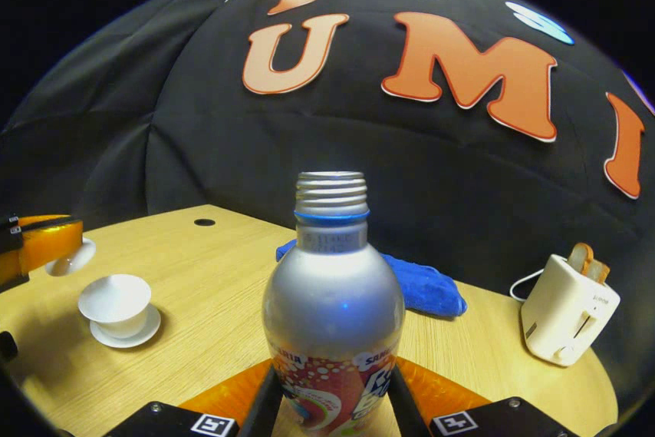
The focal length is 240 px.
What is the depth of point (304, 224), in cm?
8.3
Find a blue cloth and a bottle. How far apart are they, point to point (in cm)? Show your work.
Blue cloth: at (429, 289), depth ≈ 34.6 cm
Bottle: at (334, 299), depth ≈ 7.9 cm
Gap in the image plane ≈ 15.5 cm
Depth gap = 34.6 − 7.9 = 26.7 cm
Straight-line distance = √(gap in the image plane² + depth gap²) = √(15.5² + 26.7²) = 30.9 cm
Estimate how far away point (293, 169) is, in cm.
49.0
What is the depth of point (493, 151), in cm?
32.6
